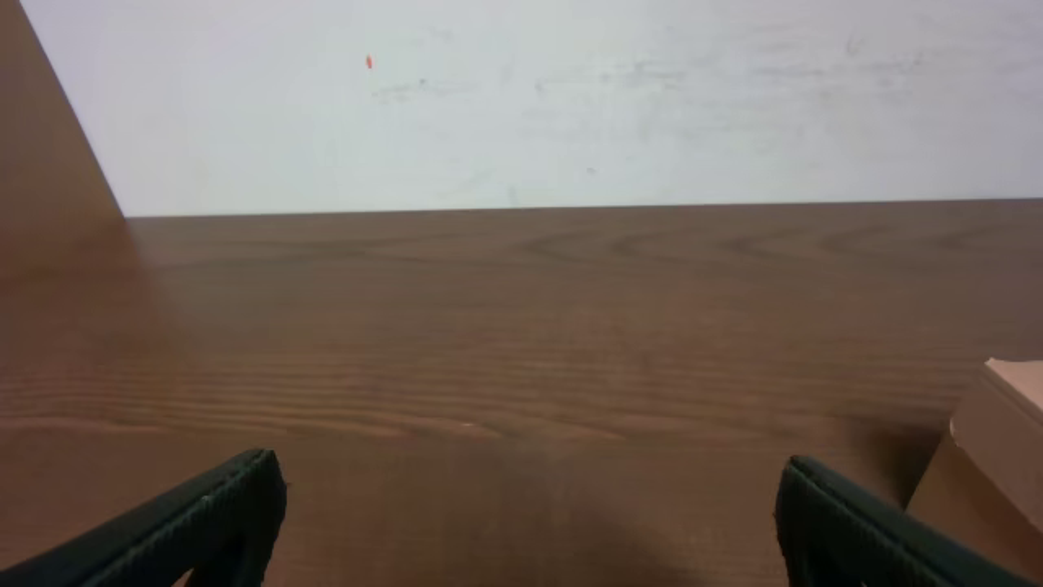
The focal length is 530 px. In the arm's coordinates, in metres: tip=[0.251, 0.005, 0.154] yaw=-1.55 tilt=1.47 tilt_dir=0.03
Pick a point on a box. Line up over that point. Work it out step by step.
Box: at (975, 499)
Going straight down, the gripper lands: below the picture
Error right in the picture ≈ 0.186 m
Error up in the picture ≈ 0.081 m
Picture right, in the arm's axes = (cos(yaw), sin(yaw)) = (cos(-1.55), sin(-1.55)) = (0.021, -1.000)
Picture up, in the arm's axes = (-sin(yaw), cos(yaw)) = (1.000, 0.021)
Move = error right × picture right + error up × picture up = 0.186 × (0.021, -1.000) + 0.081 × (1.000, 0.021) = (0.085, -0.184) m
Target = tip + move = (0.251, 0.005) + (0.085, -0.184) = (0.336, -0.179) m
Length of the move = √(0.085² + (-0.184)²) = 0.203 m
Lined up before the move (within 0.02 m)? 0.203 ≥ 0.02, so no
